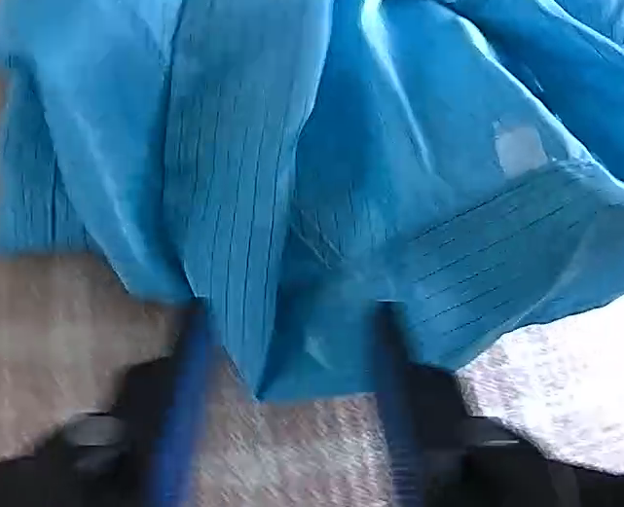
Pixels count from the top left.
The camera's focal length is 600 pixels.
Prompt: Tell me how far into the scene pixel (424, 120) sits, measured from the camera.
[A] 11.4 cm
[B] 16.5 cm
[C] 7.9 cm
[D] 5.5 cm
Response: B

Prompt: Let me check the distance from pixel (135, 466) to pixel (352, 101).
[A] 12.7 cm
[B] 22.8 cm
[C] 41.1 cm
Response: A

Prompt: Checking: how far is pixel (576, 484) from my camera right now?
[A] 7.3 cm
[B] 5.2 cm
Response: A

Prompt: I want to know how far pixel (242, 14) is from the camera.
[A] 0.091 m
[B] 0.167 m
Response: B

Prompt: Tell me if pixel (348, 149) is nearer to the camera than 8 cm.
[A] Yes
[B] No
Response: B

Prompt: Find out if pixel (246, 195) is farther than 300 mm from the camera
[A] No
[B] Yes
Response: A

